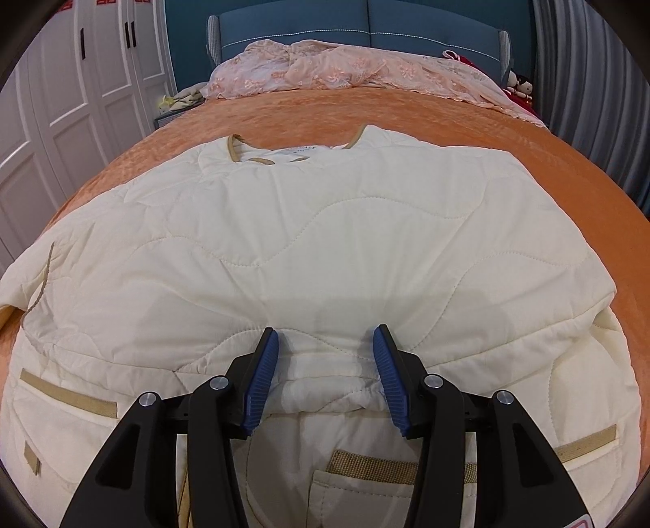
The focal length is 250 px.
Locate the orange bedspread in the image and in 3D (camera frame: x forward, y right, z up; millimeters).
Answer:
[308,109], at (529, -42, 405)

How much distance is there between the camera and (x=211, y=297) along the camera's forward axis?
134 mm

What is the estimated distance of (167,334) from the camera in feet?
0.394

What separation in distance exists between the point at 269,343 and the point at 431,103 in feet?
2.943

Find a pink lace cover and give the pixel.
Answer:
(349,68)

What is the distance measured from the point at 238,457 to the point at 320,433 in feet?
0.125

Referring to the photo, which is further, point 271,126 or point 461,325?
point 271,126

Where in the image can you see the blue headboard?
(365, 24)

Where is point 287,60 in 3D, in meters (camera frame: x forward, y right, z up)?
(0.840, -0.172, 0.977)

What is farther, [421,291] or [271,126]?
[271,126]

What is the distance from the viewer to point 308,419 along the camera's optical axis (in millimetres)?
97

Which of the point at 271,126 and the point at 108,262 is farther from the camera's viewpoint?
the point at 271,126

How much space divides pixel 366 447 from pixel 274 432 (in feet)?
0.129

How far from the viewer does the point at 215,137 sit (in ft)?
1.393

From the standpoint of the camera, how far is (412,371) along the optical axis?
83mm

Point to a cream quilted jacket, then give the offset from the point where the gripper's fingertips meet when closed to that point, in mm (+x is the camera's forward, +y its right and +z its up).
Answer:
[325, 243], offset (21, -1, 55)

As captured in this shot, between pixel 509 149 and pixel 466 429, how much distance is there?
55.1 centimetres

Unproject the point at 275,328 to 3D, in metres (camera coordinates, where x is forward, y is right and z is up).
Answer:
(0.125, -0.025, -0.028)

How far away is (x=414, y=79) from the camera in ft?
2.724

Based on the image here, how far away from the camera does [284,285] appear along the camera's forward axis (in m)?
0.136

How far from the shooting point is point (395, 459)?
80mm
